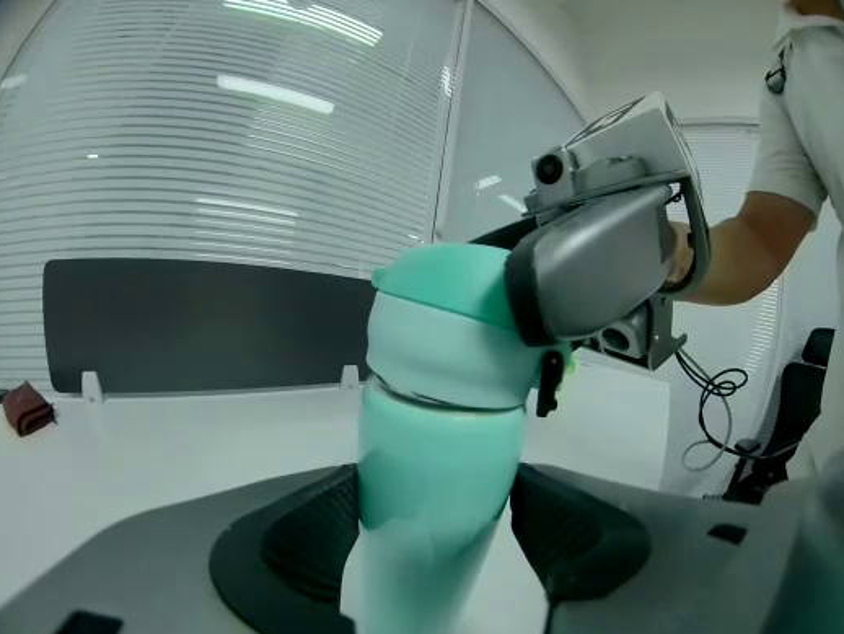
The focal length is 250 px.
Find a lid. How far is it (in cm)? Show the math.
Location: (448, 277)
Edge pixels: (442, 309), (461, 244)
Apparent size = sqrt((461 - 442)^2 + (309 - 244)^2) = 68 px
True size ≈ 1.8 cm
Distance from the camera = focal length * true size / apparent size = 250 * 1.8 / 68 = 6.6 cm
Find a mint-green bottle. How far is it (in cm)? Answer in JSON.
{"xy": [457, 374], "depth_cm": 6.4}
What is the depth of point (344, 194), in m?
0.49
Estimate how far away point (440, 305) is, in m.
0.06
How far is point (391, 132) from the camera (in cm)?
51.5
